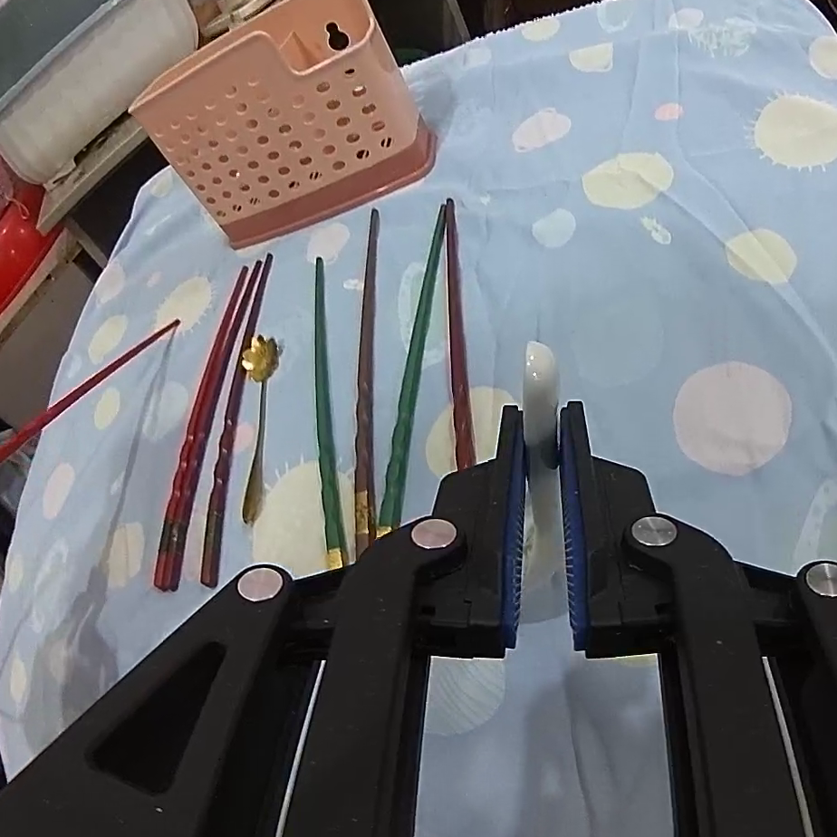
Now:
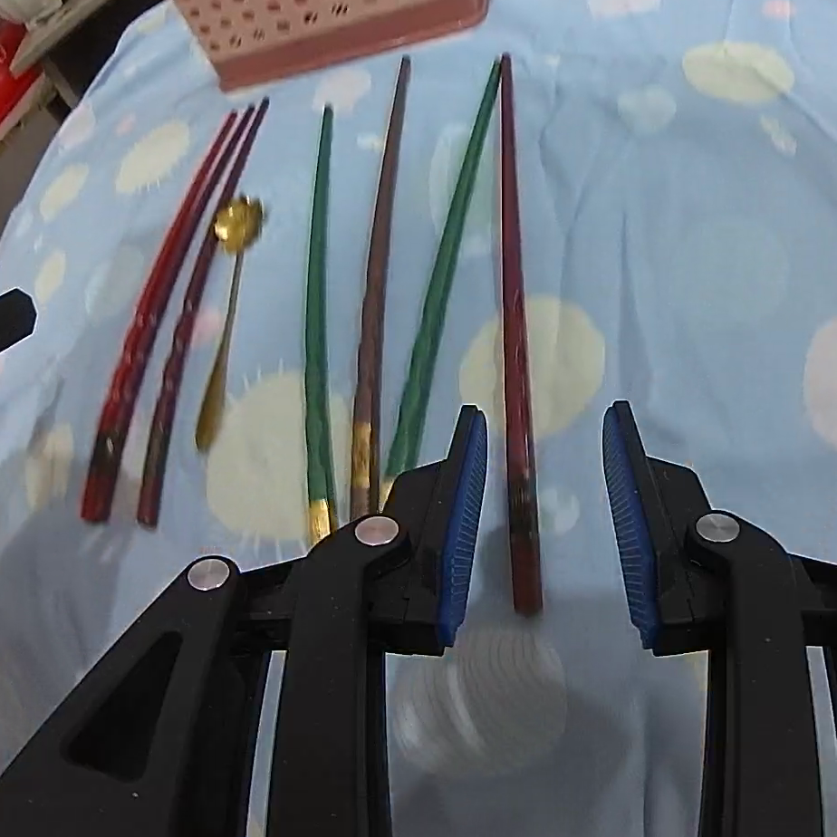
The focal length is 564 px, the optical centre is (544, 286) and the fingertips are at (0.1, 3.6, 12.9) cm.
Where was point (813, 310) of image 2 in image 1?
[683, 365]
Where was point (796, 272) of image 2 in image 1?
[668, 338]
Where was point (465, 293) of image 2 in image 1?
[427, 391]
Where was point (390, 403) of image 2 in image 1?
[380, 476]
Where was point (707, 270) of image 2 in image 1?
[599, 348]
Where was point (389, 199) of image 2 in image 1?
[370, 326]
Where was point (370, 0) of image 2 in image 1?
[338, 166]
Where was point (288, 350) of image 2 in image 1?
[306, 445]
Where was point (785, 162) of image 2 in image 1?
[663, 249]
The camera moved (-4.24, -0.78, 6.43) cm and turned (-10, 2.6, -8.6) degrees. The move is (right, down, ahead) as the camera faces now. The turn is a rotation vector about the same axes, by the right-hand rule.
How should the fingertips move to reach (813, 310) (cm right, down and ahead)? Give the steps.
In image 1: (683, 365)
Lens distortion: too large to triangulate
Depth by eye ≈ 16.7 cm
Right of the camera ≈ 8.7 cm
Down from the camera ≈ 0.8 cm
From the fingertips = (right, down, depth) - fingertips = (8.7, 0.8, 16.7) - (0.1, 3.6, 12.9) = (8.6, -2.8, 3.8) cm
Between the fingers? no
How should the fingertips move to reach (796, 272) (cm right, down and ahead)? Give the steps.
In image 1: (668, 338)
Lens distortion: too large to triangulate
Depth by eye ≈ 17.5 cm
Right of the camera ≈ 8.4 cm
Down from the camera ≈ -0.5 cm
From the fingertips = (right, down, depth) - fingertips = (8.4, -0.5, 17.5) - (0.1, 3.6, 12.9) = (8.3, -4.1, 4.6) cm
Between the fingers? no
